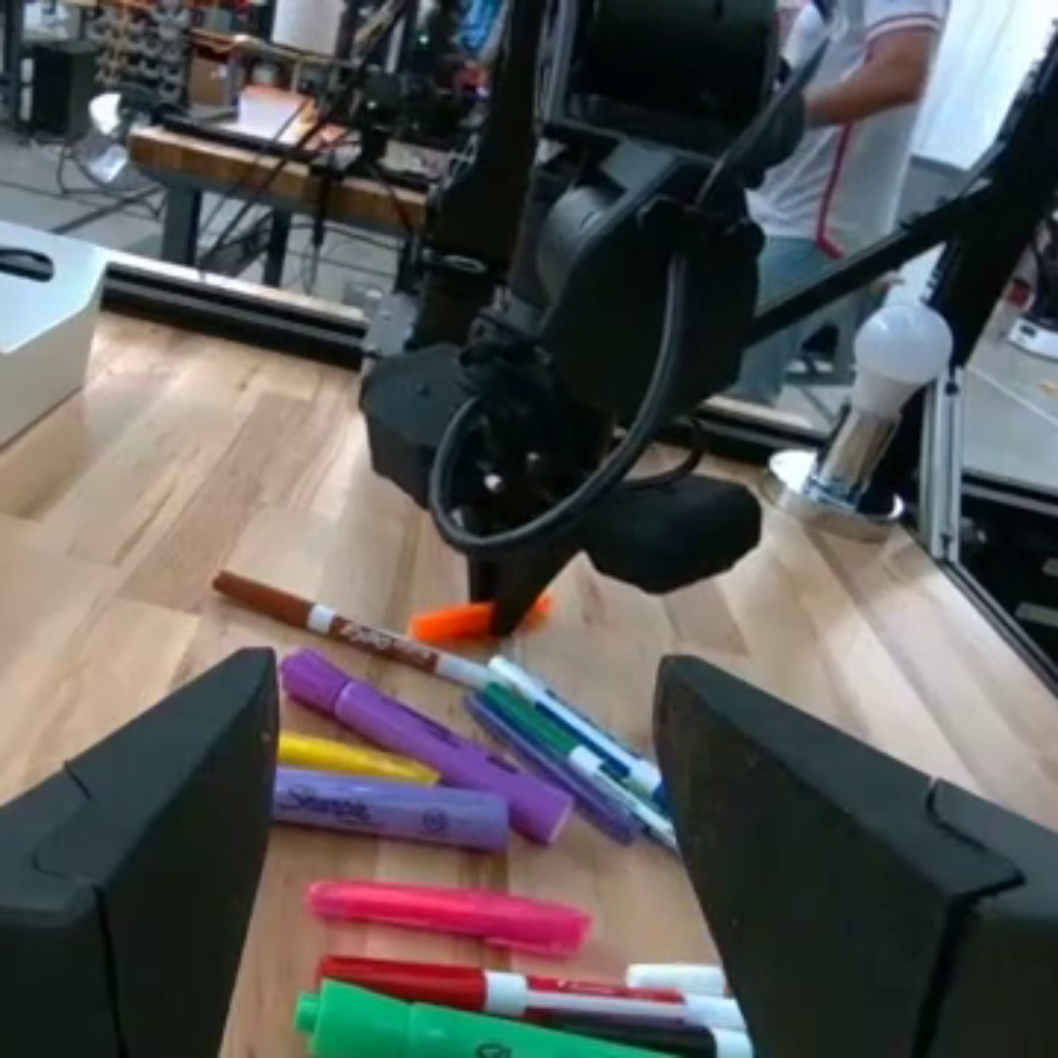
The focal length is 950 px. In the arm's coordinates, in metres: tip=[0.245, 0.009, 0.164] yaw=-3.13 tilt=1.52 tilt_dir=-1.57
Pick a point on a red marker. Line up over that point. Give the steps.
Red marker: pixel (501, 994)
Where the gripper would land: below the image
Error right in the image ≈ 0.051 m
Error up in the image ≈ 0.100 m
Image right, in the arm's axes = (cos(yaw), sin(yaw)) = (cos(-3.13), sin(-3.13)) = (-1.000, -0.012)
Image up, in the arm's axes = (-sin(yaw), cos(yaw)) = (0.012, -1.000)
Move = error right * image right + error up * image up = 0.051 * (-1.000, -0.012) + 0.100 * (0.012, -1.000) = (-0.050, -0.101) m
Goal = tip + move = (0.245, 0.009) + (-0.050, -0.101) = (0.195, -0.092) m
Distance to move = sqrt((-0.050)^2 + (-0.101)^2) = 0.113 m
Lined up already (within 0.02 m)? 0.113 >= 0.02, so no
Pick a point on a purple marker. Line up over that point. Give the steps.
Purple marker: pixel (318, 686)
Where the gripper would land: below the image
Error right in the image ≈ -0.011 m
Error up in the image ≈ 0.221 m
Image right, in the arm's axes = (cos(yaw), sin(yaw)) = (cos(-3.13), sin(-3.13)) = (-1.000, -0.012)
Image up, in the arm's axes = (-sin(yaw), cos(yaw)) = (0.012, -1.000)
Move = error right * image right + error up * image up = -0.011 * (-1.000, -0.012) + 0.221 * (0.012, -1.000) = (0.014, -0.221) m
Goal = tip + move = (0.245, 0.009) + (0.014, -0.221) = (0.259, -0.212) m
Distance to move = sqrt(0.014^2 + (-0.221)^2) = 0.221 m
Lined up already (within 0.02 m)? 0.221 >= 0.02, so no
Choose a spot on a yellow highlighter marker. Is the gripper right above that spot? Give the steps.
Yellow highlighter marker: pixel (307, 750)
Where the gripper would land: below the image
Error right in the image ≈ -0.012 m
Error up in the image ≈ 0.186 m
Image right, in the arm's axes = (cos(yaw), sin(yaw)) = (cos(-3.13), sin(-3.13)) = (-1.000, -0.012)
Image up, in the arm's axes = (-sin(yaw), cos(yaw)) = (0.012, -1.000)
Move = error right * image right + error up * image up = -0.012 * (-1.000, -0.012) + 0.186 * (0.012, -1.000) = (0.014, -0.186) m
Goal = tip + move = (0.245, 0.009) + (0.014, -0.186) = (0.259, -0.177) m
Distance to move = sqrt(0.014^2 + (-0.186)^2) = 0.187 m
Lined up (within 0.02 m)? 0.187 >= 0.02, so no
